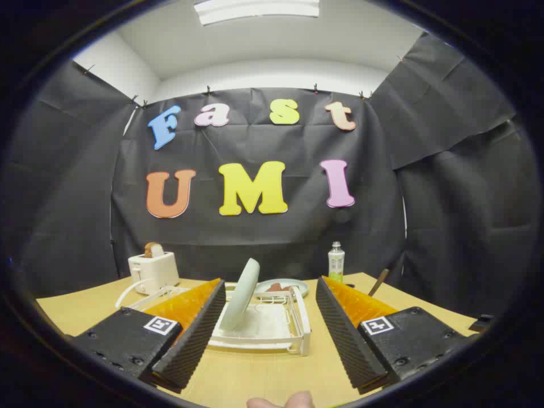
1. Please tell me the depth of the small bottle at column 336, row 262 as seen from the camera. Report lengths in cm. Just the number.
59.0
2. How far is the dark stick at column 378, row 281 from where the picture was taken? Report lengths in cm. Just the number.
29.0
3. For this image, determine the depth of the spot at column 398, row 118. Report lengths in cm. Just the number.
83.9
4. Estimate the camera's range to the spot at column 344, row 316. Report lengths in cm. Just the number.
7.5
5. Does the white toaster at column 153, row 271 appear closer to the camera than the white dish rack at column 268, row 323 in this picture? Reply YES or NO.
NO.
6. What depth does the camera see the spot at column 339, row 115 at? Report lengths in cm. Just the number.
106.8
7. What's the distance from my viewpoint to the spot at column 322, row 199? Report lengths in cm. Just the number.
94.5
